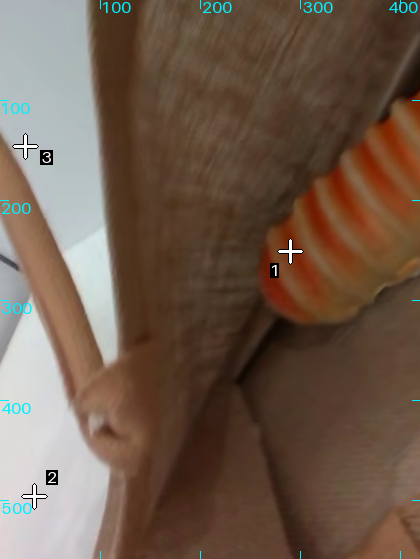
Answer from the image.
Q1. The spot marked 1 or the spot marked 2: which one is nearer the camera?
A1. The spot marked 1 is nearer the lens.

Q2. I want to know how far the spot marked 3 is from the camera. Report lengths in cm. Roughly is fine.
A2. 63 cm or so.

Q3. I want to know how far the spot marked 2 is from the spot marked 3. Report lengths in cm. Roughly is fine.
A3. Roughly 33 cm.

